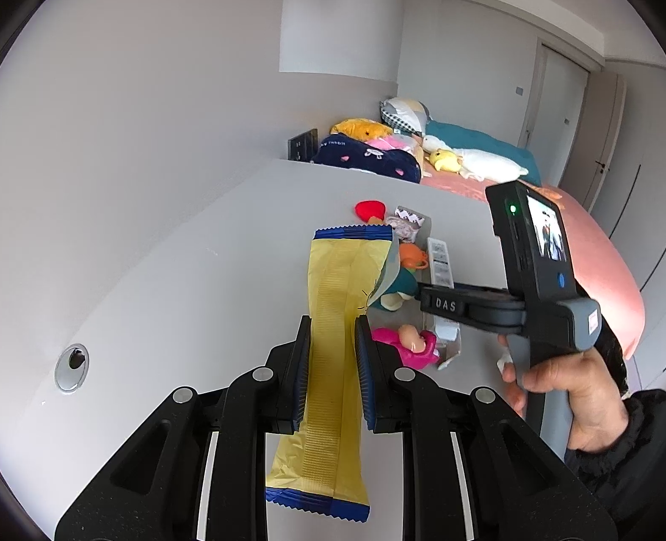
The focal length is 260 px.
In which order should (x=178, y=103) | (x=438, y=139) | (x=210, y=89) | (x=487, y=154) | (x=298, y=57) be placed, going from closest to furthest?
1. (x=178, y=103)
2. (x=210, y=89)
3. (x=298, y=57)
4. (x=487, y=154)
5. (x=438, y=139)

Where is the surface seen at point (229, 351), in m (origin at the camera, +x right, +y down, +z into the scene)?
(-0.093, 0.073, 0.214)

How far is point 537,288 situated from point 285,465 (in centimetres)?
15.4

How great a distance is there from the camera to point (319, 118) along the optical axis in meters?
0.722

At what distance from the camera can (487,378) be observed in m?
0.202

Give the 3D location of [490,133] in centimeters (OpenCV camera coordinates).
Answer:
(181.6, -158.7, 230.7)

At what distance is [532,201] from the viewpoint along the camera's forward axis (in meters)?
0.134

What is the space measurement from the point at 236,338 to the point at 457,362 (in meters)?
0.210

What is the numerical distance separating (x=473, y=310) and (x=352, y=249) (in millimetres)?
85

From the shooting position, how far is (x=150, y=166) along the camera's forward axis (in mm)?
259

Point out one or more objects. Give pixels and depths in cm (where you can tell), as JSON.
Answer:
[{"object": "pink doll", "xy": [402, 344]}, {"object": "long yellow snack wrapper", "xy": [347, 272], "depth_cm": 13.0}, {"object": "grey table", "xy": [186, 293], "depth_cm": 25.9}]

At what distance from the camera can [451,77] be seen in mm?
2041

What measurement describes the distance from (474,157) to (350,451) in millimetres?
1778

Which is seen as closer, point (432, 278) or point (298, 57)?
point (432, 278)

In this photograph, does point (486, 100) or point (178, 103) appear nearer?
point (178, 103)

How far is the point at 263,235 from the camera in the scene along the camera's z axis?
0.346 meters

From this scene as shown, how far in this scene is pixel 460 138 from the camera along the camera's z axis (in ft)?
5.187

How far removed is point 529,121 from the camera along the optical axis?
2659mm
